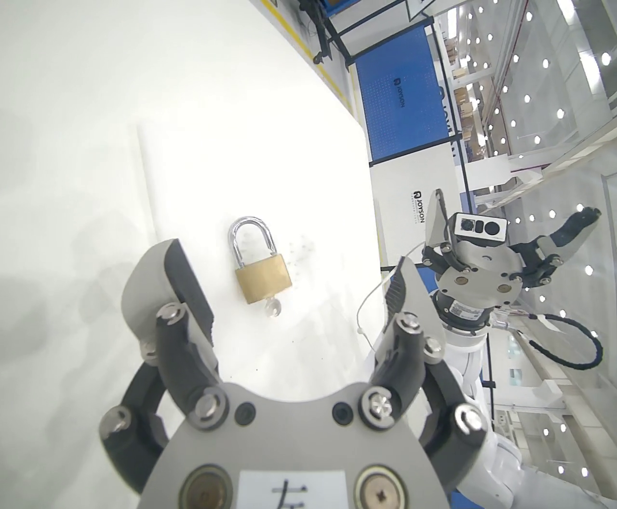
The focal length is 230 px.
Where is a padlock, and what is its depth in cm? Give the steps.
Location: (264, 278)
Opposite edges: (240, 218), (271, 297)
Size in pixels = √((271 − 240)² + (297 − 218)²) = 85 px
Physical size ≈ 8.1 cm
Depth = focal length × physical size ÷ size in pixels = 230 × 8.1 ÷ 85 = 21.9 cm
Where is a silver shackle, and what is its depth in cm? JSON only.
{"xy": [249, 220], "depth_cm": 22.6}
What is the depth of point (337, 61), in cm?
301.0
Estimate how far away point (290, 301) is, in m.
0.283
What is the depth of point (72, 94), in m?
0.118
